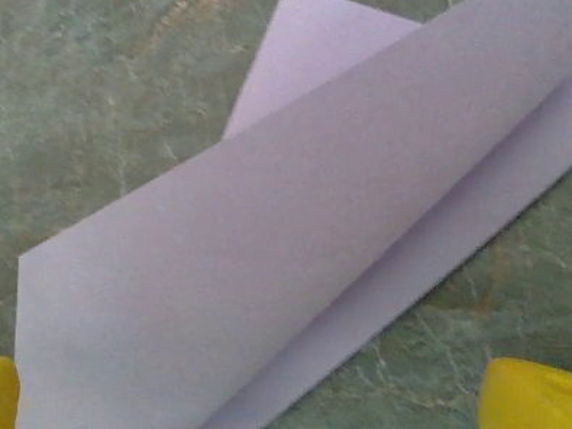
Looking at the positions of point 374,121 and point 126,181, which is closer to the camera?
point 374,121

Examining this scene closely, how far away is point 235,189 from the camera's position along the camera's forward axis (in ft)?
0.323

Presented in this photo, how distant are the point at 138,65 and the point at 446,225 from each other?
0.099 m

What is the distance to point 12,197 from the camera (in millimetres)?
196

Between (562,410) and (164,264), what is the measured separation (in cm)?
6.6

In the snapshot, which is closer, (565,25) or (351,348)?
(565,25)

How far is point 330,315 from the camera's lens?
126 millimetres

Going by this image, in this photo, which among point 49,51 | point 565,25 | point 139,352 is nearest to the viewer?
point 565,25

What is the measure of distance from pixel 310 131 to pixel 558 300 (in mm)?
52

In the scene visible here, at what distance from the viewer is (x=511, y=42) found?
0.091 m

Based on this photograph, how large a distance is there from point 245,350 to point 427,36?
0.219ft

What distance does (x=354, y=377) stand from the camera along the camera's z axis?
4.84 inches

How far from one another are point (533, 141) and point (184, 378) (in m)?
0.080

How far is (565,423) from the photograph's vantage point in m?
0.075

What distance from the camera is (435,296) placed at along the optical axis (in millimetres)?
113

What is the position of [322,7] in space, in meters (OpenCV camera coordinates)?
(0.008, -0.047, 0.126)

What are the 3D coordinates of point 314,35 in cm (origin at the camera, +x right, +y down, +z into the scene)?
(0.7, -4.1, 12.8)

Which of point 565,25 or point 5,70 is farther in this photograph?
point 5,70

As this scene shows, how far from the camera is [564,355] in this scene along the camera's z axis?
10.1cm

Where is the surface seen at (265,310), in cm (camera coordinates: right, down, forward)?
(-0.4, 1.8, 10.9)

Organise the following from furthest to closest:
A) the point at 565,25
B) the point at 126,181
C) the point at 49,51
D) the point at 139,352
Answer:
1. the point at 49,51
2. the point at 126,181
3. the point at 139,352
4. the point at 565,25

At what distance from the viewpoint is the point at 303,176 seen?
0.098 metres
